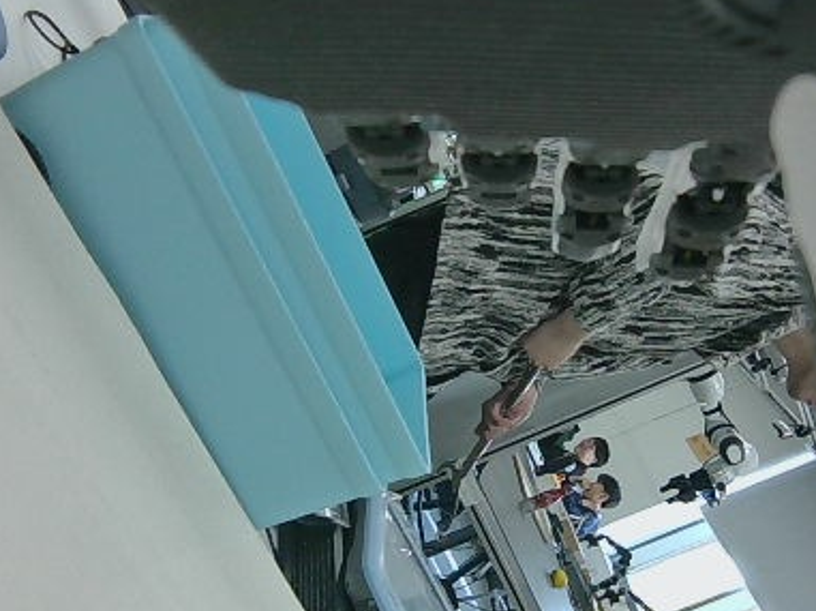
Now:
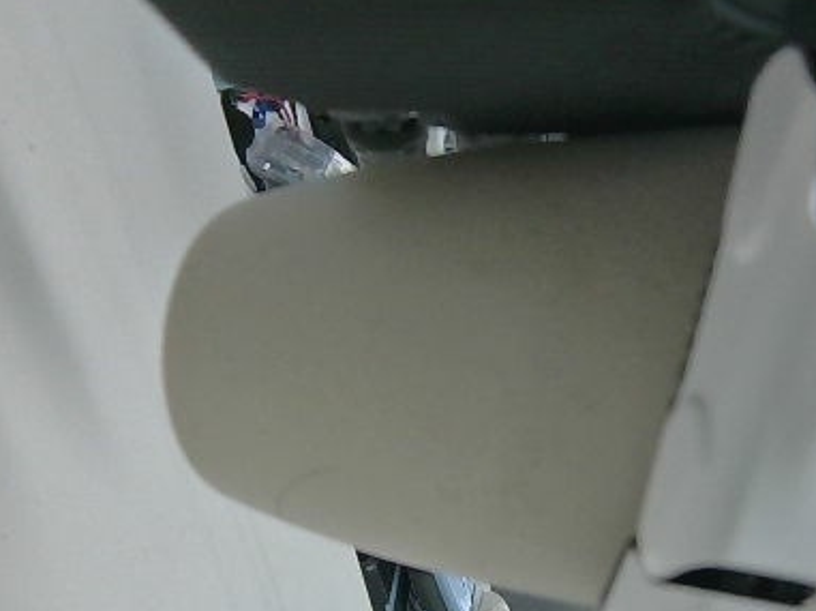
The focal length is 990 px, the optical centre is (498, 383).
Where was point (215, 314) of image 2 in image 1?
out of view
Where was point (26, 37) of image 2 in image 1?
out of view
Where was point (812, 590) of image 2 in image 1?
on the gripper
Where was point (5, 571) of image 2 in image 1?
out of view
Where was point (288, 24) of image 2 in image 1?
on the gripper
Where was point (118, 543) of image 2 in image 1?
out of view
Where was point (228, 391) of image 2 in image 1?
out of view
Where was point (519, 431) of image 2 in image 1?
out of view
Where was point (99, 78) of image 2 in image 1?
out of view
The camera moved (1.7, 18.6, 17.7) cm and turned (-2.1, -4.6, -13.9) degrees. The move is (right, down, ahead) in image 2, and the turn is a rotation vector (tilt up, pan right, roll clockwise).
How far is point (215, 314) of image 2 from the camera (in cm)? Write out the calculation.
Same point in image 1: out of view, so can't triangulate
Depth by eye ≈ 12.8 cm
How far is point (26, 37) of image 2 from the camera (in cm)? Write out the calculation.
Same point in image 1: out of view, so can't triangulate
Depth by eye ≈ 33.1 cm
